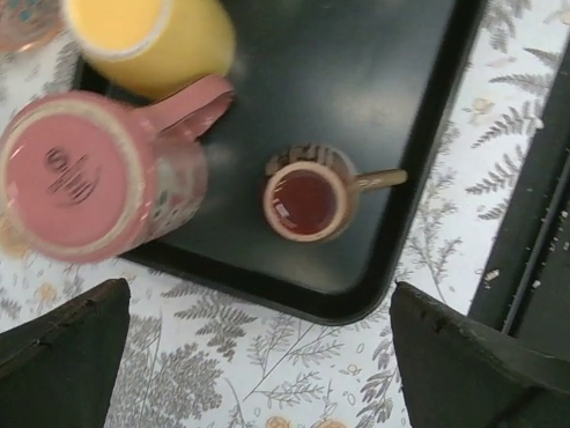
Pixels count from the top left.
farther from camera (the point at (220, 90) vs the point at (472, 248)): the point at (472, 248)
farther from lens, the point at (360, 242) or the point at (528, 371): the point at (360, 242)
camera depth of the point at (182, 6): 24.8 cm
Euclidean distance the point at (531, 61) to the point at (528, 371): 29.7 cm
the point at (472, 248)–the point at (182, 6) distance: 23.7 cm
Distance (the point at (220, 90), the point at (324, 361)): 20.2 cm
range to the point at (324, 361): 35.8 cm
the point at (531, 61) camera depth: 32.6 cm
